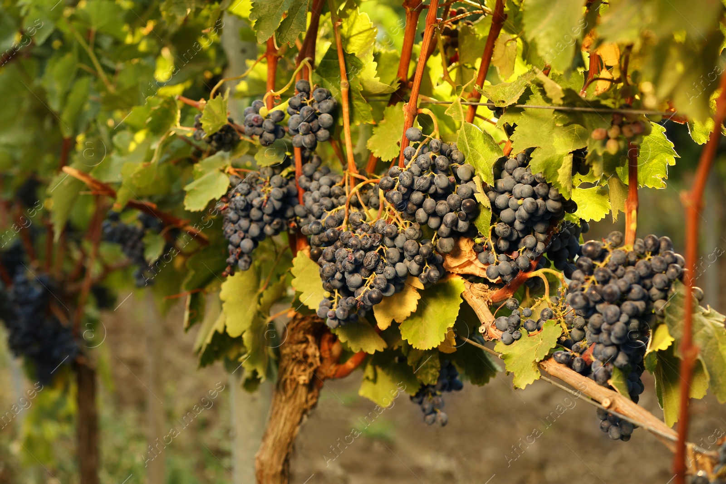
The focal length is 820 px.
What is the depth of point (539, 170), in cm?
93.6
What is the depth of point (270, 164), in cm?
113.5
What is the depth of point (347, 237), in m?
1.019
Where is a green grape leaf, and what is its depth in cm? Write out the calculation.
Position in the image: (546, 140)
Endpoints: (525, 101), (571, 185)
Apparent size = √((571 − 525)² + (185 − 101)²) = 96 px
Real size ≈ 11.0 cm
Depth = focal length × real size ÷ apparent size = 820 × 11.0 ÷ 96 = 94.0 cm
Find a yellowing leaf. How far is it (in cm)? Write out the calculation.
Position in the image: (434, 314)
Endpoints: (412, 345), (459, 277)
Apparent size = √((459 − 412)² + (345 − 277)²) = 83 px
Real size ≈ 10.7 cm
Depth = focal length × real size ÷ apparent size = 820 × 10.7 ÷ 83 = 105.7 cm
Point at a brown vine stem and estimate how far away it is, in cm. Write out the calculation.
Position in the image: (137, 204)
Endpoints: (63, 168), (208, 240)
Apparent size = √((208 − 63)² + (240 − 168)²) = 162 px
Real size ≈ 28.3 cm
Depth = focal length × real size ÷ apparent size = 820 × 28.3 ÷ 162 = 143.2 cm
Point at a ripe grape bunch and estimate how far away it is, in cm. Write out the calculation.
Position in the image: (523, 221)
Endpoints: (510, 280), (526, 154)
Apparent size = √((526 − 510)² + (280 − 154)²) = 127 px
Real size ≈ 15.1 cm
Depth = focal length × real size ÷ apparent size = 820 × 15.1 ÷ 127 = 97.5 cm
